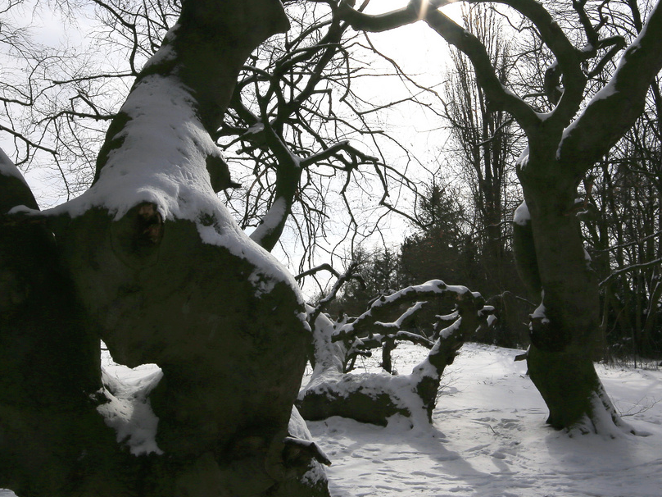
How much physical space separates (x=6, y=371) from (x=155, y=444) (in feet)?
1.94

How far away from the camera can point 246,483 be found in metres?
2.52

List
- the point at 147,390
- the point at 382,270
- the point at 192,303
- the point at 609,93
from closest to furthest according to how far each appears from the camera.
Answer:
the point at 192,303
the point at 147,390
the point at 609,93
the point at 382,270

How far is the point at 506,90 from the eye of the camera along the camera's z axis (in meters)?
6.38

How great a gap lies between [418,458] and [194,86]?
4543 millimetres

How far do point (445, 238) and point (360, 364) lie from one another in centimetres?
666

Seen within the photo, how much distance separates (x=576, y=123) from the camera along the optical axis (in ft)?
18.8

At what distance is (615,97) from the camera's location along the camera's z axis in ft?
18.1

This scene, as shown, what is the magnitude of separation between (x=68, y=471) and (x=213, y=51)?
5.89ft

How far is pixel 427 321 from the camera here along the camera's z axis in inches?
455

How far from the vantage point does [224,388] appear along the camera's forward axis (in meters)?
2.42

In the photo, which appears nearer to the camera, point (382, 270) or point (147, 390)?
point (147, 390)

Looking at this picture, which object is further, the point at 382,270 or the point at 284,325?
the point at 382,270

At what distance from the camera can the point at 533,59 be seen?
37.0 feet

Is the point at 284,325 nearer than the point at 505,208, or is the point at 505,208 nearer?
the point at 284,325

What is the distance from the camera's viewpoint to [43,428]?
233 centimetres

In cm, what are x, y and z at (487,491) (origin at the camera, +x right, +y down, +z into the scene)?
(125, 189, 473)

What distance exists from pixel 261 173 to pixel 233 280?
449cm

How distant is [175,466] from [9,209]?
112cm

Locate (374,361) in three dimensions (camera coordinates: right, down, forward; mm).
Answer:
(1410, 3327, 18301)

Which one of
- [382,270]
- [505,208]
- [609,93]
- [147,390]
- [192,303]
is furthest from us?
[505,208]

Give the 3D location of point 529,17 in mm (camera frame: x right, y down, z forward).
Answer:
(2135, -2474, 6018)

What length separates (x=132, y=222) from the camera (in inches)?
75.3
